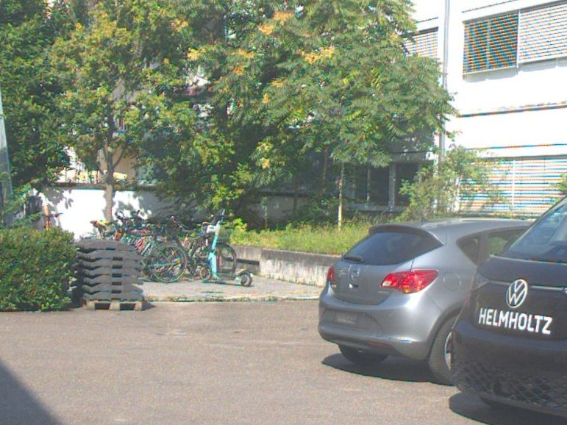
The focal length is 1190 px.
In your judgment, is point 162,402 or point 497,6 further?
point 497,6

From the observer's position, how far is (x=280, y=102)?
25.2 metres

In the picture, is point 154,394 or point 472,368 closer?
point 472,368

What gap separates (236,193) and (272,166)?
1.56 meters

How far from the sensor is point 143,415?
8.51m

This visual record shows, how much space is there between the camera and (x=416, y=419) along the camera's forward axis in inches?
348

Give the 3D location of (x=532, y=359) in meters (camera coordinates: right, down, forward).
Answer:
(1.74, 0.99, 8.25)

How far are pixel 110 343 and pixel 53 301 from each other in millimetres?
3834

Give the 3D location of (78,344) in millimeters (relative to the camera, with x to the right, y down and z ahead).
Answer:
(-2195, 1348, 12805)

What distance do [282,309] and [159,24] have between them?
30.8ft

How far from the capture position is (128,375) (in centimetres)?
1049

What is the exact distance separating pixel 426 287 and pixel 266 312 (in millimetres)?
7487

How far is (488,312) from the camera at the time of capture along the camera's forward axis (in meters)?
8.78

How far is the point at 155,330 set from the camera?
15263 millimetres

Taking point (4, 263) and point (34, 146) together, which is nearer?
point (4, 263)

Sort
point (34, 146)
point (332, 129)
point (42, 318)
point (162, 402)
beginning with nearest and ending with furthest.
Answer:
point (162, 402)
point (42, 318)
point (332, 129)
point (34, 146)

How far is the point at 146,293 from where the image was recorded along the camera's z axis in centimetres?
1935

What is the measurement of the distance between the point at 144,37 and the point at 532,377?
2027 centimetres

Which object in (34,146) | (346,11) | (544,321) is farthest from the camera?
(34,146)

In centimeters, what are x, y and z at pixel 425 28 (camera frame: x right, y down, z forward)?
(350, -433, 2922)

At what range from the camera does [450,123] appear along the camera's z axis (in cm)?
2814

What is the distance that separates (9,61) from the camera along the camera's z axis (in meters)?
29.6

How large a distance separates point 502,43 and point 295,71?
6.36 metres
